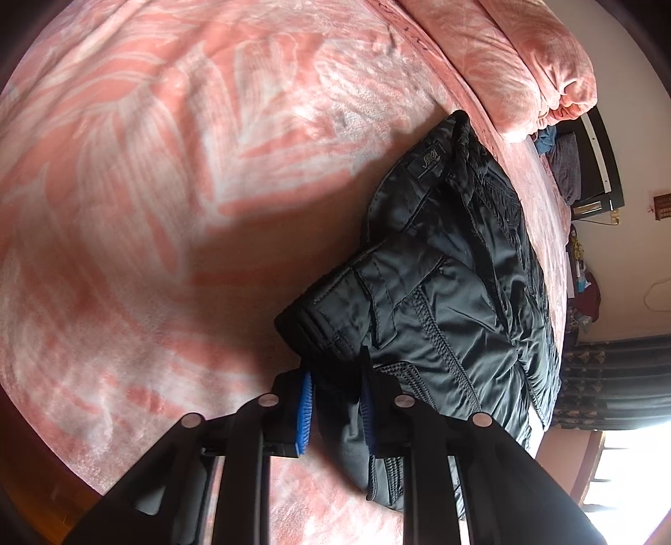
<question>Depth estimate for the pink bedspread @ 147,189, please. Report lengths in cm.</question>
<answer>It's 8.6 centimeters away.</answer>
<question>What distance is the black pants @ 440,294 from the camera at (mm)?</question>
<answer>Maybe 164 millimeters.</answer>
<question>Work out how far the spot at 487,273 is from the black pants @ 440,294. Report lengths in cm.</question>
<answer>approx 8.5 centimeters</answer>
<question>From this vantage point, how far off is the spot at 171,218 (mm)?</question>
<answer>About 93 millimeters.</answer>
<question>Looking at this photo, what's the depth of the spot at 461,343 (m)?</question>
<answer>Roughly 0.174 meters from the viewpoint.</answer>
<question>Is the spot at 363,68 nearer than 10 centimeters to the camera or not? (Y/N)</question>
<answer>N.</answer>
